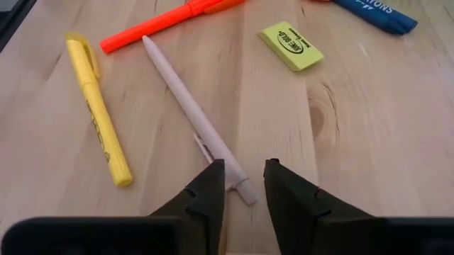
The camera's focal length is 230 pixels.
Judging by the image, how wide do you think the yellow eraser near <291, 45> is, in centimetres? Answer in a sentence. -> The true width of the yellow eraser near <291, 45> is 2 centimetres.
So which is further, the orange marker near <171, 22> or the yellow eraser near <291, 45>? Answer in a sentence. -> Depth comparison of the orange marker near <171, 22> and the yellow eraser near <291, 45>: the farther is the orange marker.
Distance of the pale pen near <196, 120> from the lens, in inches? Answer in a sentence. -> The z-distance from the camera to the pale pen near <196, 120> is 5 inches.
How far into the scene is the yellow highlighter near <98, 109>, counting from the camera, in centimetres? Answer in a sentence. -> The yellow highlighter near <98, 109> has a depth from the camera of 14 centimetres.
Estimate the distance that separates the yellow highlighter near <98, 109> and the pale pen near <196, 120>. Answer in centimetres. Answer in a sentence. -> A straight line from the yellow highlighter near <98, 109> to the pale pen near <196, 120> would be 6 centimetres long.
